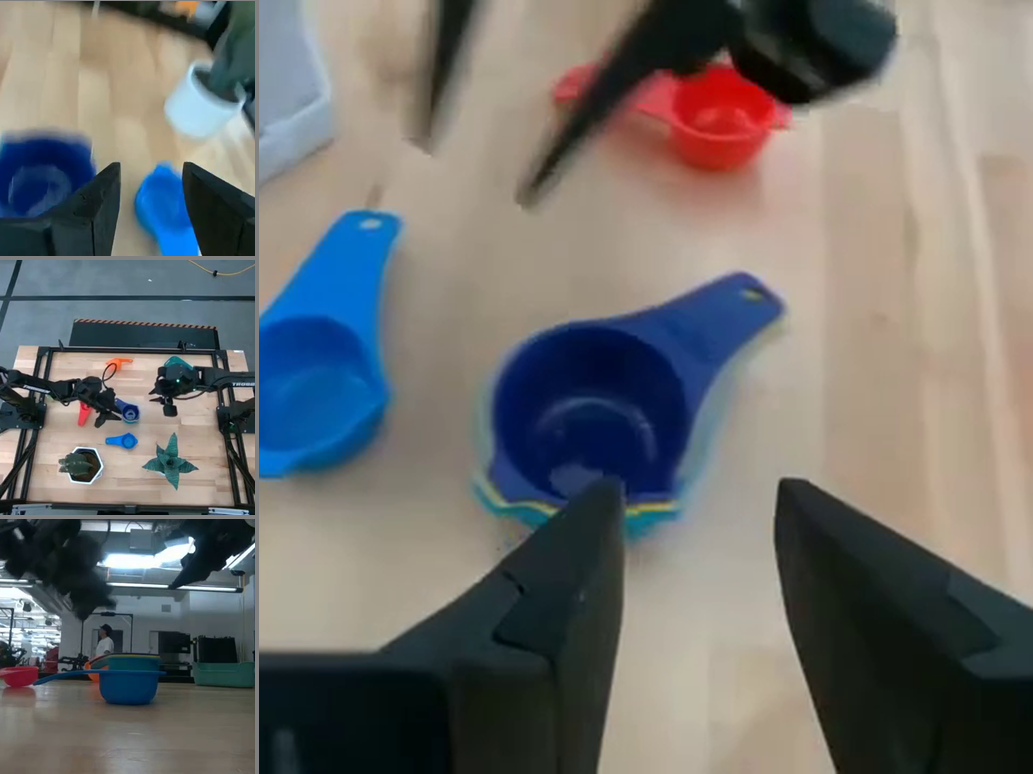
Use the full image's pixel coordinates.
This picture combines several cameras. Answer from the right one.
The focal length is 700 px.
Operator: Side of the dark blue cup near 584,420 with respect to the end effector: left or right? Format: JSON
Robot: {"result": "left"}
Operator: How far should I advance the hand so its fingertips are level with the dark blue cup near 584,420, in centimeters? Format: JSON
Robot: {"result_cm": 18.1}
